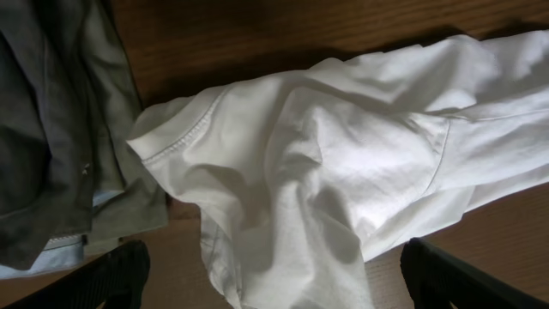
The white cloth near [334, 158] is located 3.5 inches from the end effector's fingertips.
